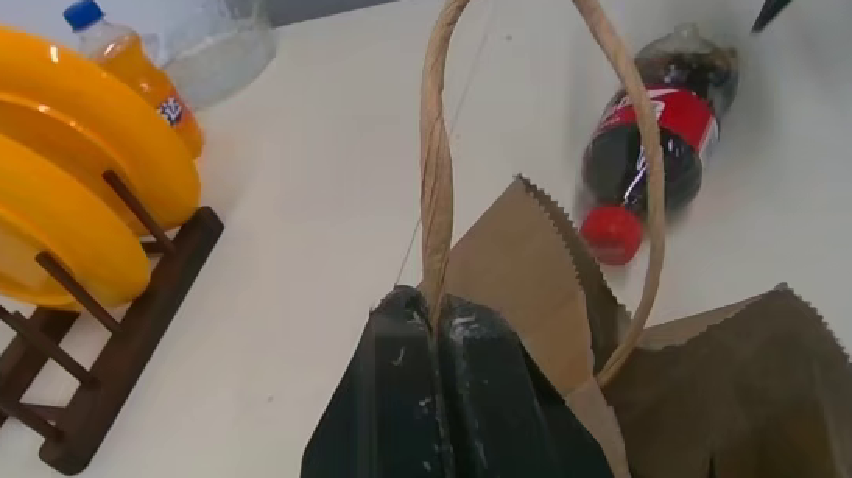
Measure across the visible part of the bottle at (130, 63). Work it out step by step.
Real size ~ 14.0 cm
Edges: (71, 7), (199, 127)
Size in pixels = sqrt((199 - 71)**2 + (127 - 7)**2) = 175 px
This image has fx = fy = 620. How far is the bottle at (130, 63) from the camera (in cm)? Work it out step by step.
Distance from the camera = focal length * real size / size in pixels = 620 * 14.0 / 175 = 49.6 cm
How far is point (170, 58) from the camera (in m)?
0.606
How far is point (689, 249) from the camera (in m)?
0.303
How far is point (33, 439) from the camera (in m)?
0.396
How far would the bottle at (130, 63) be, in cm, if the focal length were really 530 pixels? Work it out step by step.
Distance from the camera = focal length * real size / size in pixels = 530 * 14.0 / 175 = 42.4 cm
